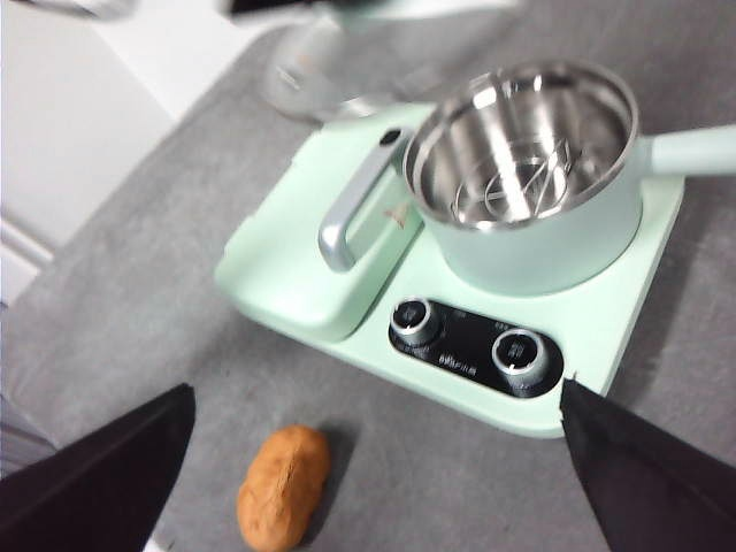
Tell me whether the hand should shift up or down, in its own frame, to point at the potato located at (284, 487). Move down.
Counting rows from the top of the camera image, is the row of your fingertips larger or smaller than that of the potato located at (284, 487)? The row number is smaller for the fingertips.
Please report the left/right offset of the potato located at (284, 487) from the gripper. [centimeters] My estimate is 6.9 cm left.
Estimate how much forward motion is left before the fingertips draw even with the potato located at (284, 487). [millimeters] Roughly 196 mm.
